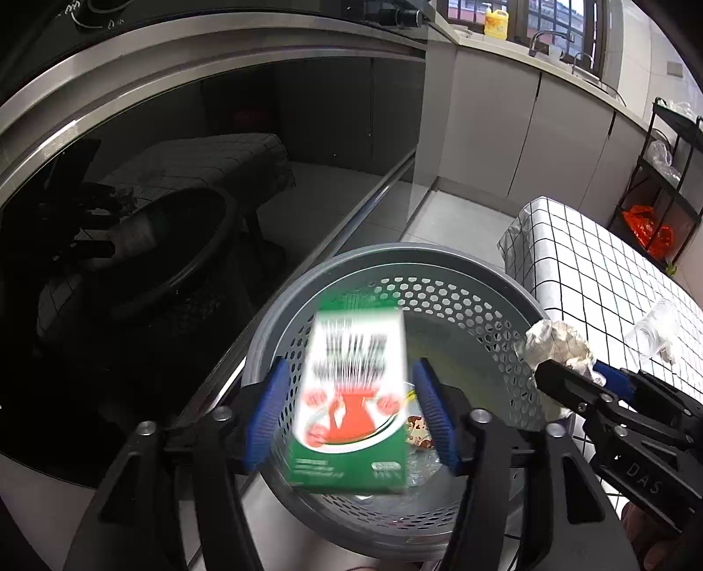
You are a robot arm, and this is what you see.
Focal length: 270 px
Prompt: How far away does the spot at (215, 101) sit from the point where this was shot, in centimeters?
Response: Approx. 13.8 cm

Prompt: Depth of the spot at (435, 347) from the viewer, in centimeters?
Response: Approx. 31.7 cm

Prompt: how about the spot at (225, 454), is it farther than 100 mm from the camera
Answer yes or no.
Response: No

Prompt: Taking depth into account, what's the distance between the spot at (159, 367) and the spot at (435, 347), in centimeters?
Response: Approx. 30.2 cm

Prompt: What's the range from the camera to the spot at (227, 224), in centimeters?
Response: Approx. 21.1 cm

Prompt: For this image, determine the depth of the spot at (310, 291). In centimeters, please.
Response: Approx. 23.3 cm

